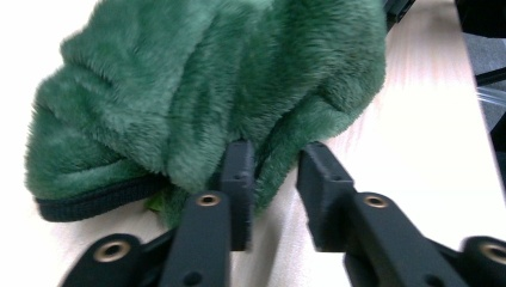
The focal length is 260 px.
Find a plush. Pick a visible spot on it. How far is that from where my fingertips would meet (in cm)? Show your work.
Where the fingertips would meet: at (275, 160), depth ≈ 11.4 cm
Plush: at (203, 90), depth ≈ 10.5 cm
Ahead = object depth - fingertip depth = 10.5 - 11.4 = -0.9 cm
Right of the fingertips ≈ -3.0 cm
Down from the fingertips ≈ -2.9 cm
Total distance = √(ahead² + right² + down²) = √((-0.9)² + (-3.0)² + (-2.9)²) = 4.3 cm
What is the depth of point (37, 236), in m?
0.11
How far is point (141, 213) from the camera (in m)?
0.12
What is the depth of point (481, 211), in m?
0.13
